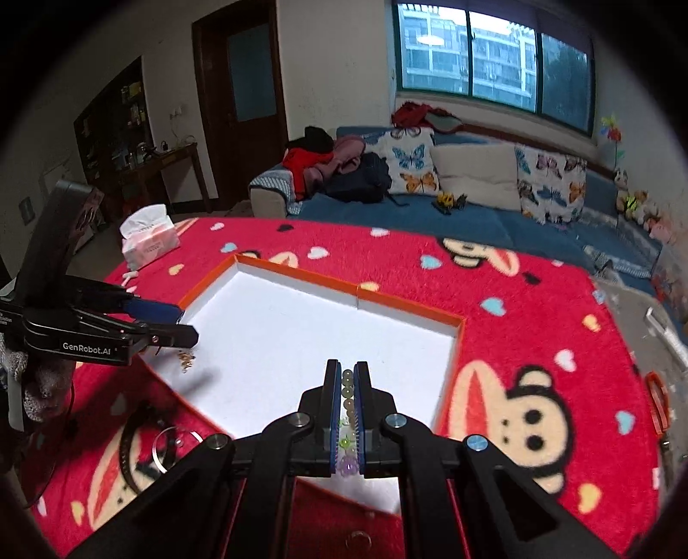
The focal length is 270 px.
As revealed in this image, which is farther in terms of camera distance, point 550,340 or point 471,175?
point 471,175

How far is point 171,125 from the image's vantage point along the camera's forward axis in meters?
1.79

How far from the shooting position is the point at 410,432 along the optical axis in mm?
74

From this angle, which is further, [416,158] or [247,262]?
[416,158]

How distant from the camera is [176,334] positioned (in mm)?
168

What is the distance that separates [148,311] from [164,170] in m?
3.00

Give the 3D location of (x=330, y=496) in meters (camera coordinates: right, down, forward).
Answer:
(-0.010, 0.148, 0.156)

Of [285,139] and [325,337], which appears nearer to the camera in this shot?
[325,337]

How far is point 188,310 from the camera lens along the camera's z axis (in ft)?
0.93

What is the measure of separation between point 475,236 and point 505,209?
0.52m

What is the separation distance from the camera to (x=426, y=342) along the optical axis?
255 millimetres

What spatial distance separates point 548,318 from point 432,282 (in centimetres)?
16.5

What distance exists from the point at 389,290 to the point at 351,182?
115.8cm

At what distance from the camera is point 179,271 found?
38.2 centimetres

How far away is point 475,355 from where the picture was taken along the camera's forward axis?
0.785 feet

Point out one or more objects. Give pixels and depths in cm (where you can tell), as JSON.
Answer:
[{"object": "black bangle", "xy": [124, 452]}, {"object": "silver ring", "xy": [168, 443]}, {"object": "blue sofa", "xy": [473, 219], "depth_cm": 119.1}, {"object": "tissue box", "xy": [148, 241], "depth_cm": 38.9}, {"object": "pale bead bracelet", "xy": [347, 387]}]

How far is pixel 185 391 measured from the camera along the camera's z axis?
0.22 meters

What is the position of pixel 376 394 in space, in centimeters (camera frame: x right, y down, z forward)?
(1.3, 3.9, 10.0)
